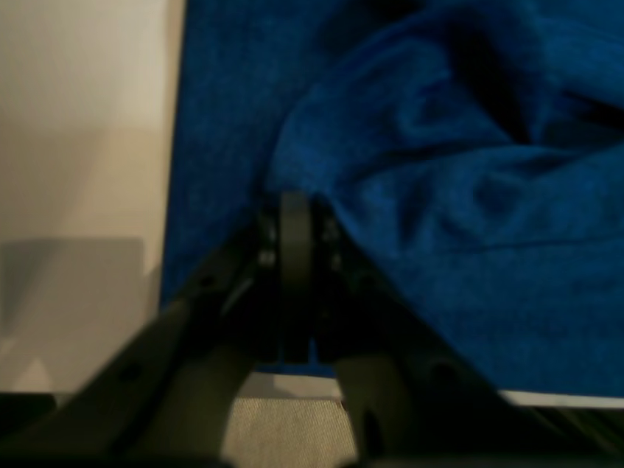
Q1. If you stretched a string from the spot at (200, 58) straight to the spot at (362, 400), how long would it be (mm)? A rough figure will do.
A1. It's about 105 mm.

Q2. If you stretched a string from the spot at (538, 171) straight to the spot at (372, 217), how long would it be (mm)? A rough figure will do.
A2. It's about 59 mm.

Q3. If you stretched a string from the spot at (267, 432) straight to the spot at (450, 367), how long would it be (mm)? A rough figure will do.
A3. It's about 1077 mm.

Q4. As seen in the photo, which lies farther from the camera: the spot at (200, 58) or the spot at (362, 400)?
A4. I think the spot at (200, 58).

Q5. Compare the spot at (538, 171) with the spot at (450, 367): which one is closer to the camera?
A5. The spot at (450, 367), by the look of it.

